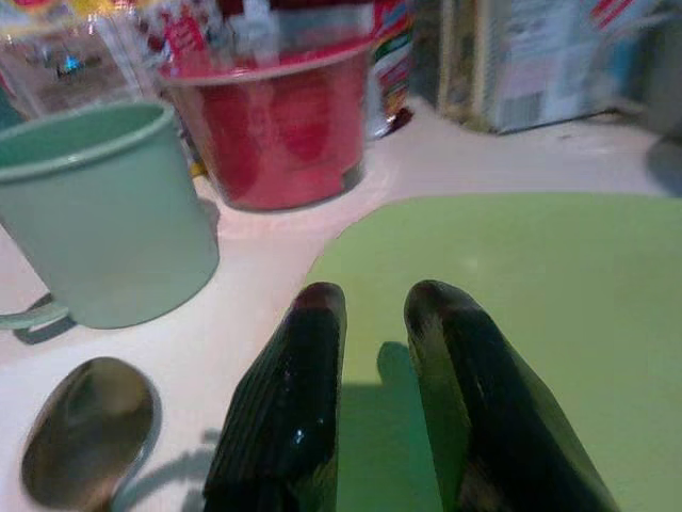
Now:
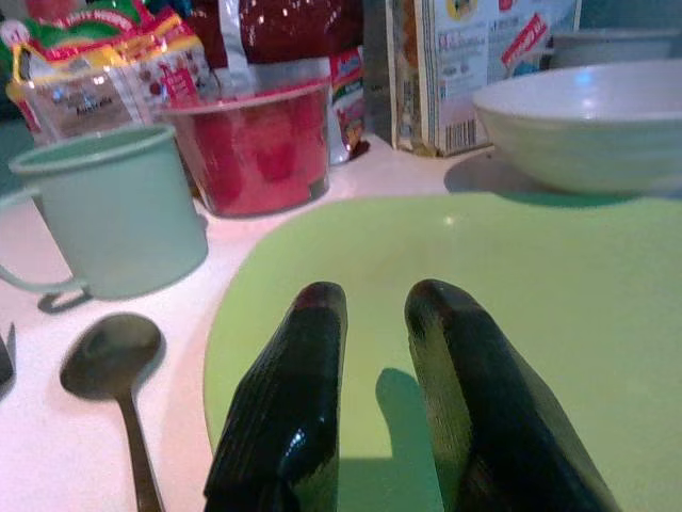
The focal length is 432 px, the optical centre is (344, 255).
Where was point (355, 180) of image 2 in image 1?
[396, 163]
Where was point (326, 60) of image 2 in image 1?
[367, 7]
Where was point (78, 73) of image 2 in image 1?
[57, 22]
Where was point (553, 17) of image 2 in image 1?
out of view
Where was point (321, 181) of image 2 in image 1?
[356, 167]
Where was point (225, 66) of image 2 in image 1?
[241, 13]
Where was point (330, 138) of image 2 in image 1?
[368, 109]
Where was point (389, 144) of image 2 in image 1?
[435, 111]
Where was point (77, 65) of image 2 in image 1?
[56, 12]
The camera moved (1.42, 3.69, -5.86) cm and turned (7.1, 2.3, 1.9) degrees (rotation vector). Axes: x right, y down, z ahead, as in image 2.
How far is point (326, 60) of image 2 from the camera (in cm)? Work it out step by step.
Same point in image 1: (367, 7)
Lens distortion: small
Corrected for the turn = (367, 7) rotated by (-7.1, -2.3, -1.9) degrees = (342, 74)
Parallax in x = 342 - 326 = 16 px
Pixels from centre = 342 - 344 = -2 px
Depth = (focal length * move right - pixels from centre * move ahead) / parallax = (432 * 1.42 - (-2) * (-5.86)) / 16 = (613.44 - 11.72) / 16 = 601.72 / 16 = 37.6 cm
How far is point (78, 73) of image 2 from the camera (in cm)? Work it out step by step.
Same point in image 1: (57, 22)
Lens distortion: small
Corrected for the turn = (57, 22) rotated by (-7.1, -2.3, -1.9) degrees = (42, 91)
Parallax in x = 42 - 78 = -36 px
Pixels from centre = 42 - 344 = -302 px
Depth = (focal length * move right - pixels from centre * move ahead) / parallax = (432 * 1.42 - (-302) * (-5.86)) / (-36) = (613.44 - 1769.72) / (-36) = -1156.28 / (-36) = 32.1 cm
